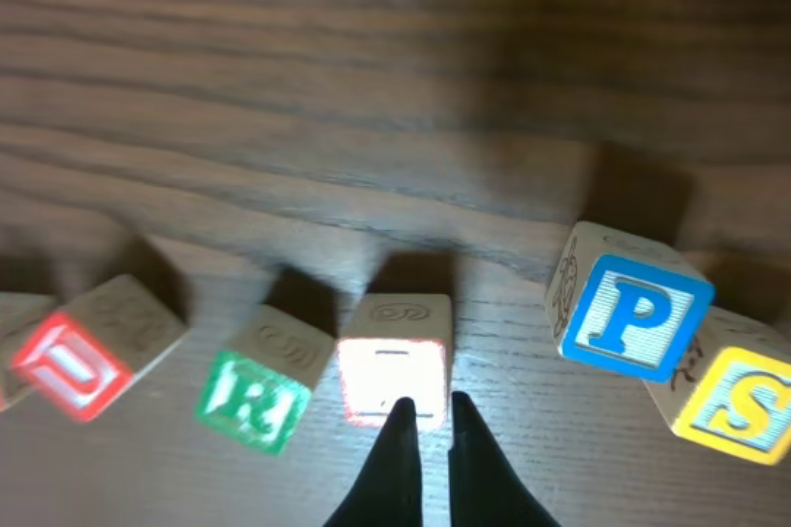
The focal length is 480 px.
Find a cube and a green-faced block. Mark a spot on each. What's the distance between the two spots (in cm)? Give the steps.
Cube: pixel (104, 338), depth: about 14.3 cm
Green-faced block: pixel (254, 403), depth: about 14.1 cm
Offset across the image: about 5.0 cm
Depth offset = 14.3 - 14.1 = 0.2 cm
Distance = sqrt(offset across the image^2 + depth offset^2) = sqrt(5.0^2 + 0.2^2) = 5.0 cm
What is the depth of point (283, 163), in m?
0.147
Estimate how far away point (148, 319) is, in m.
0.161
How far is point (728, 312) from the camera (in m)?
0.145
